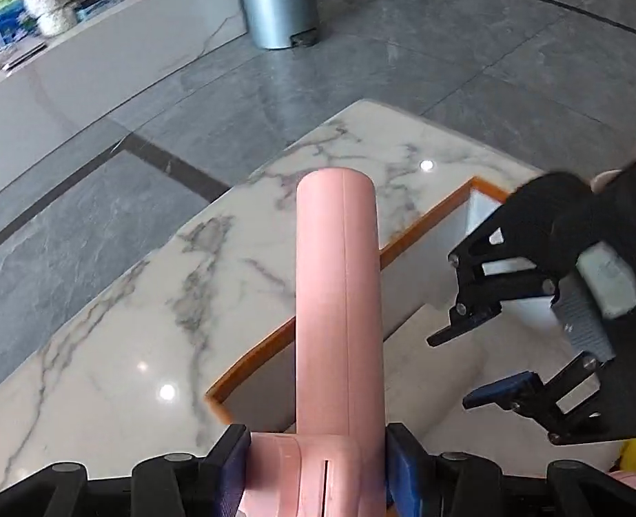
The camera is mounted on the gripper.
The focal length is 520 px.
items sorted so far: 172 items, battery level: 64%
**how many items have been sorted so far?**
172 items have been sorted so far.

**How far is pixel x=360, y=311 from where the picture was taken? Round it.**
14cm

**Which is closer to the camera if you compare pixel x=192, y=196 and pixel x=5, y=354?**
Pixel x=5, y=354

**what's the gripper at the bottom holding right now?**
a pink cylindrical object

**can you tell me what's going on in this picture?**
a gripper holds up a pink cylindrical object over a marble-patterned surface with a brown-edged box on it, while another black gripper reaches in from the right above a gray tiled floor.

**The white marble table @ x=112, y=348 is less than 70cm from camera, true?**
Yes

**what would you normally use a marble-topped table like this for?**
putting things on

